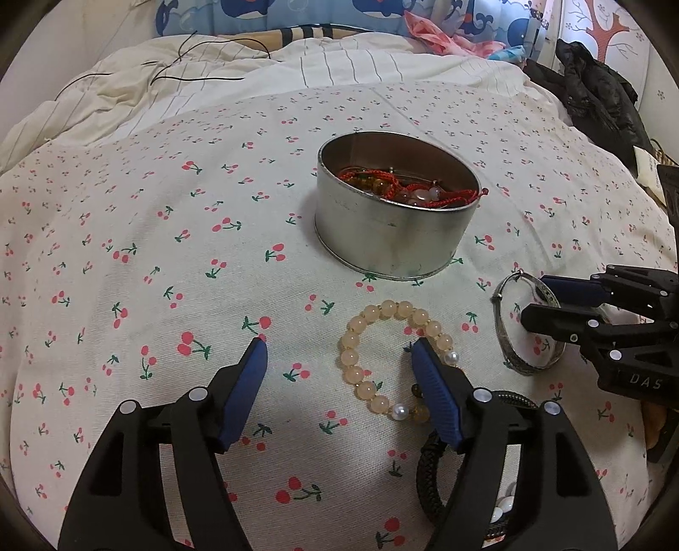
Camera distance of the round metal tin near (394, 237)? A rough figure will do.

12 centimeters

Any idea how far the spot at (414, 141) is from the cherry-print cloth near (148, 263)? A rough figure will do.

20 centimeters

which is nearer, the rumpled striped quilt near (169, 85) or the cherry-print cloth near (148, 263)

the cherry-print cloth

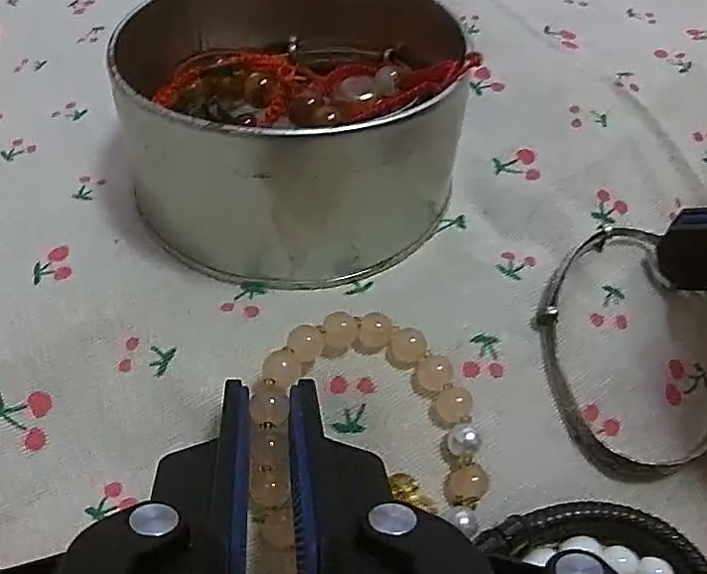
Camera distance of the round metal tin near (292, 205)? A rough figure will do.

14 centimeters

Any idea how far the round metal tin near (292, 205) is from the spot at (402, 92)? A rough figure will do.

6 centimeters

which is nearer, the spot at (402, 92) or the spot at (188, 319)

the spot at (188, 319)

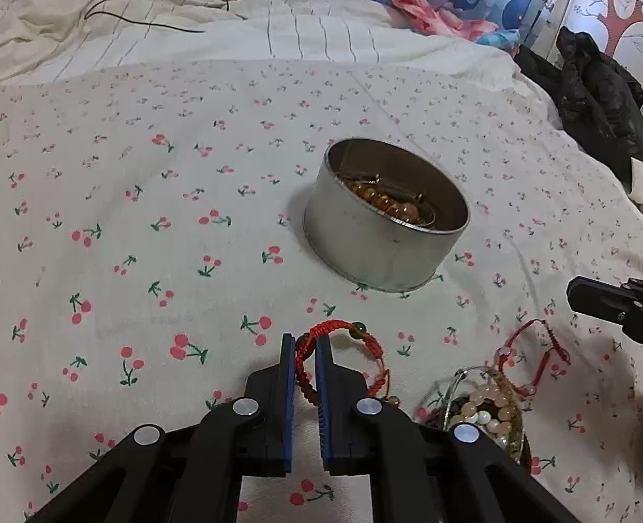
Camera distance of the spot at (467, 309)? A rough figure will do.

19 centimeters

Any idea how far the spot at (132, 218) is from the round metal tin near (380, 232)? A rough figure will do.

14 centimeters

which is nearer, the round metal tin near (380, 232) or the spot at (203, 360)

the spot at (203, 360)

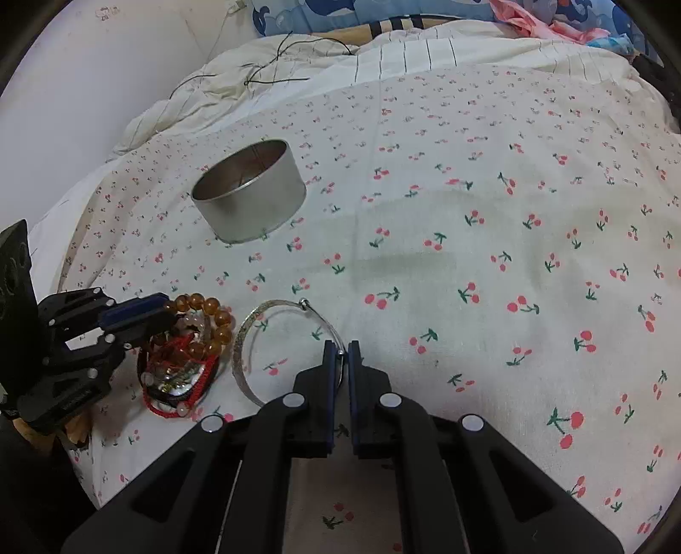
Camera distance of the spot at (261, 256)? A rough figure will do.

19 centimeters

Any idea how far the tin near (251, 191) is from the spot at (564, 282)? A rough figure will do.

21 centimeters

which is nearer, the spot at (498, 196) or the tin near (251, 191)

the spot at (498, 196)

